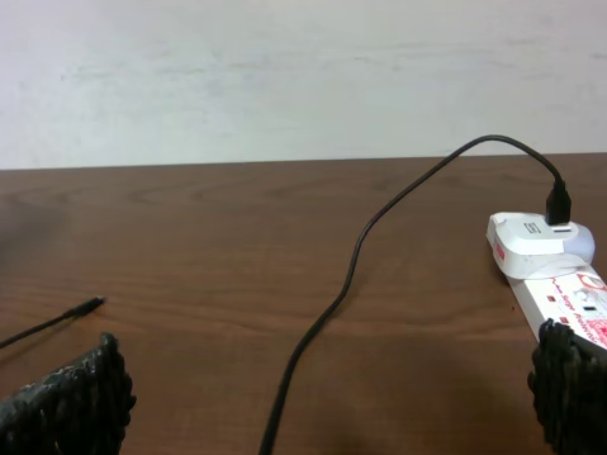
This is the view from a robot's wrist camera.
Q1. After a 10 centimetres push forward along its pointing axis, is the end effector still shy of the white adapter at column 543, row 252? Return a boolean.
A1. true

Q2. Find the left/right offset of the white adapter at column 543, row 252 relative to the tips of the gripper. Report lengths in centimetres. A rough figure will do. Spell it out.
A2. right: seventeen centimetres

